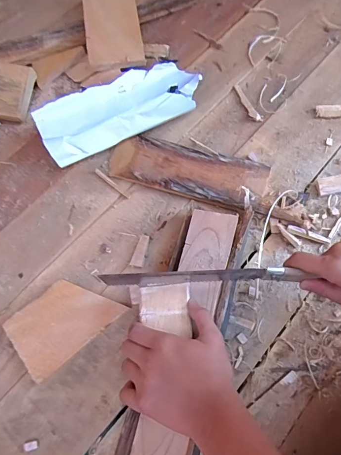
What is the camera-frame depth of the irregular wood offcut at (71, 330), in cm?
46.3
